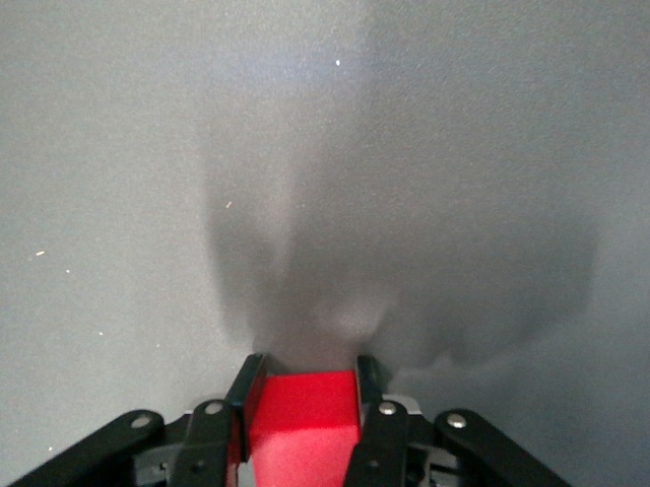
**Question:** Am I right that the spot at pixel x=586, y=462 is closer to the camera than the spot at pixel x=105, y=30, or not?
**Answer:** no

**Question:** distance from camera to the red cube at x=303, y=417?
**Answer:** From where the picture was taken, the red cube at x=303, y=417 is about 12.4 centimetres away.

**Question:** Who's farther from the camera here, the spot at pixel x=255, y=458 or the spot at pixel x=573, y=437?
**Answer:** Comparing how far the spot at pixel x=255, y=458 and the spot at pixel x=573, y=437 are from the camera, the farther is the spot at pixel x=573, y=437.

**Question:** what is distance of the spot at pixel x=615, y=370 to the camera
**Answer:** The photo places the spot at pixel x=615, y=370 at a depth of 14.3 centimetres.

